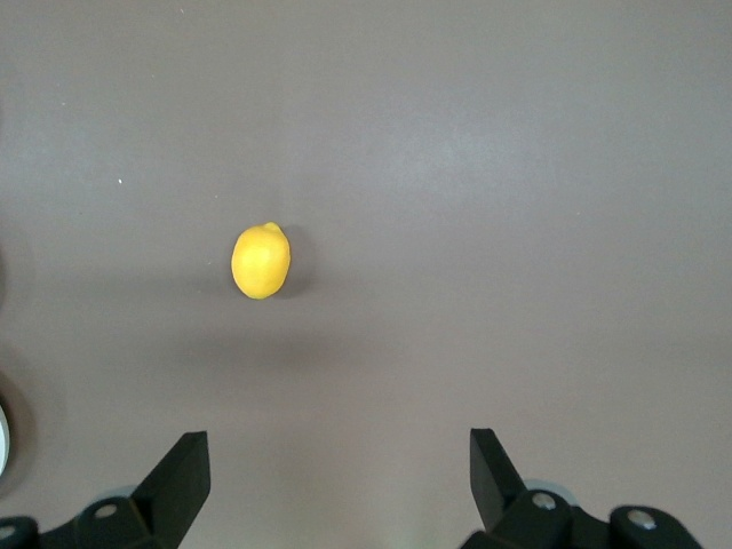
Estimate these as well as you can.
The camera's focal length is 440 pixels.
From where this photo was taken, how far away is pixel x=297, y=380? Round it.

roughly 0.57 metres

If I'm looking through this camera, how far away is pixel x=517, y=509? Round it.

roughly 0.10 metres

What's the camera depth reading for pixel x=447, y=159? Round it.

roughly 0.53 metres

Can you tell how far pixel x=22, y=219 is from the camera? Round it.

roughly 0.54 metres

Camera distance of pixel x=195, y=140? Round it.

roughly 0.53 metres

